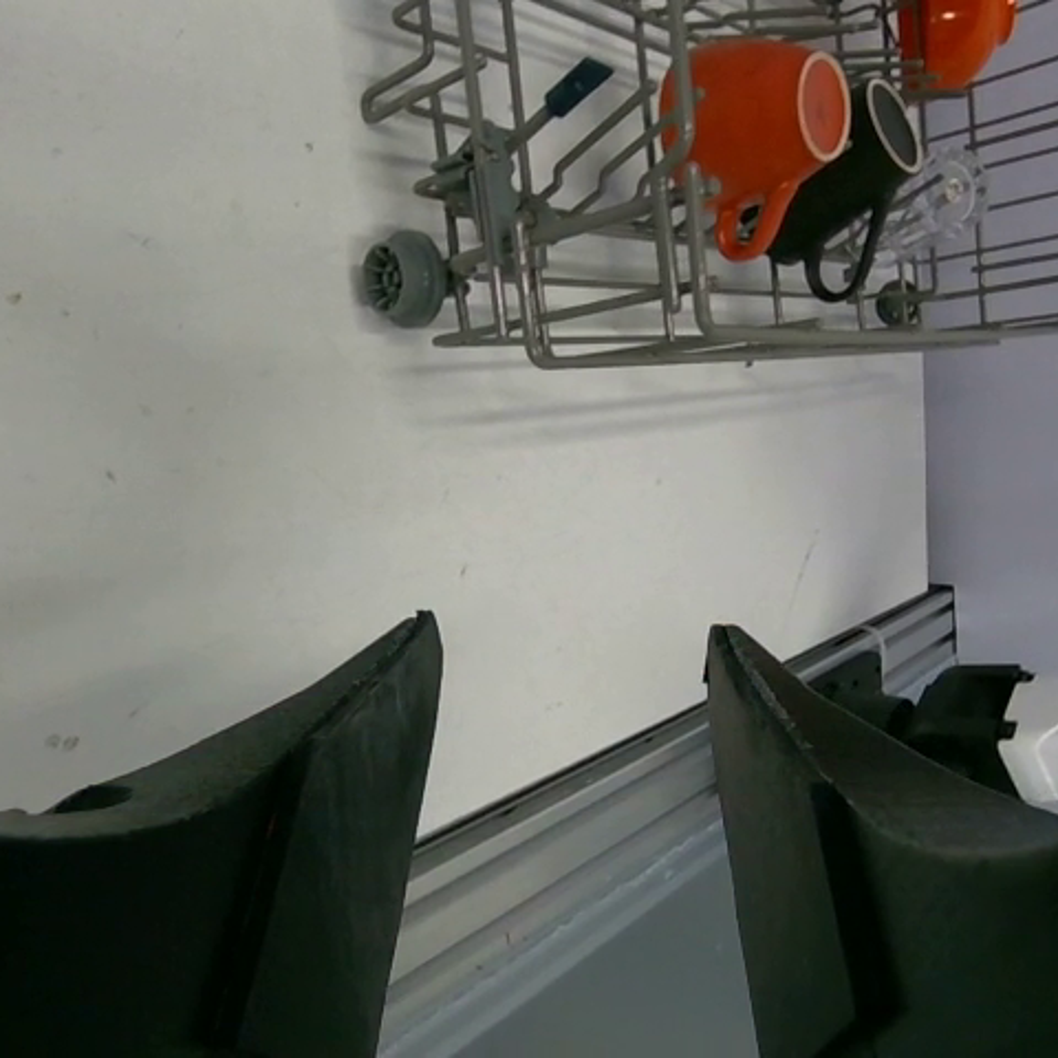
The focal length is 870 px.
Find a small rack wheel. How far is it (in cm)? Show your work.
Pixel: (404, 270)
Edges: (406, 230), (406, 327)
Apparent size = 327 - 230 = 97 px
Actual size ≈ 3.5 cm
Distance = focal length · actual size / apparent size = 870 · 3.5 / 97 = 31.4 cm
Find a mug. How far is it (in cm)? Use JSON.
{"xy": [772, 98], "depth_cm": 31.2}
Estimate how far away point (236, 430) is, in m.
0.304
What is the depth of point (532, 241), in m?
0.277
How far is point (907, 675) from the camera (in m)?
0.768
